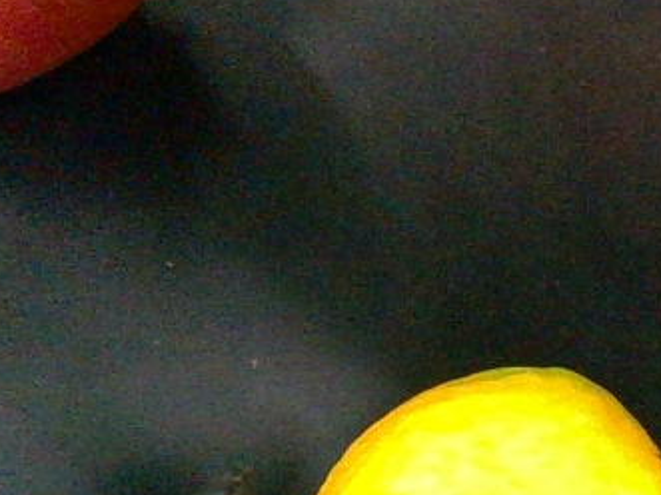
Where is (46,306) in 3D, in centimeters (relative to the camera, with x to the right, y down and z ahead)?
(-4.4, 1.0, 13.2)

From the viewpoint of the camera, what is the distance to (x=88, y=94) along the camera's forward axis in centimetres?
14.3

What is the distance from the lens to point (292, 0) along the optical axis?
0.485 feet

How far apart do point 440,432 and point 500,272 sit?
0.192ft

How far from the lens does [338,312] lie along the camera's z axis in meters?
0.130

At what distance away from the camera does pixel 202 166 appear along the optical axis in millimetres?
139

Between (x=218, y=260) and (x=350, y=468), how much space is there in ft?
0.194

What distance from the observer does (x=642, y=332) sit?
0.126 m

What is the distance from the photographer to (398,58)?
143 millimetres

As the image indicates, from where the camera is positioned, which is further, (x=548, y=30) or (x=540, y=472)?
(x=548, y=30)

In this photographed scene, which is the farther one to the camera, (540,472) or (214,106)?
(214,106)

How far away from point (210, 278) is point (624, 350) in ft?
0.225

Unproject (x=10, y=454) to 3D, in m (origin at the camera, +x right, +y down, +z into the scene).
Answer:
(-0.047, 0.031, 0.124)

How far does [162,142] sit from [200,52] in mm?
18

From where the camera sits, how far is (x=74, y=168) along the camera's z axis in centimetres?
13.9

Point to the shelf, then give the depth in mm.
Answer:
(468,170), 136 mm

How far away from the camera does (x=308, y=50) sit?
145 mm
